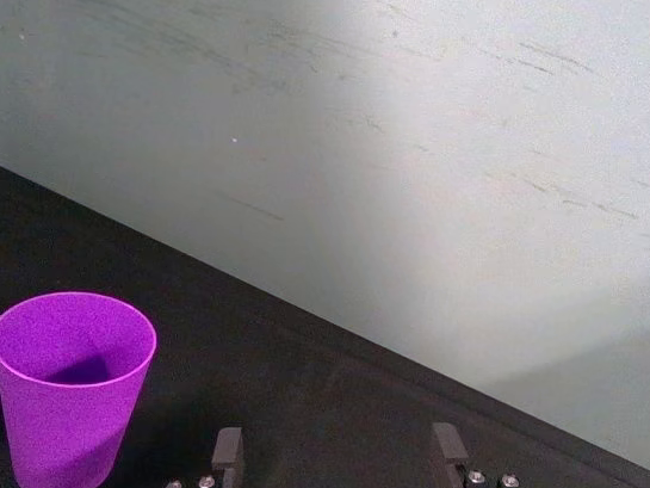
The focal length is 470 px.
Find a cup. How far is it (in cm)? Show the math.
Location: (73, 351)
Edges: (65, 292), (99, 485)
Size in pixels = sqrt((99 - 65)^2 + (485 - 292)^2) = 196 px
Physical size ≈ 9.9 cm
Depth = focal length * physical size / size in pixels = 470 * 9.9 / 196 = 23.7 cm
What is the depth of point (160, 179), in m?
0.80
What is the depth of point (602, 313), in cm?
65.1
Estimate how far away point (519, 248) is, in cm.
65.5
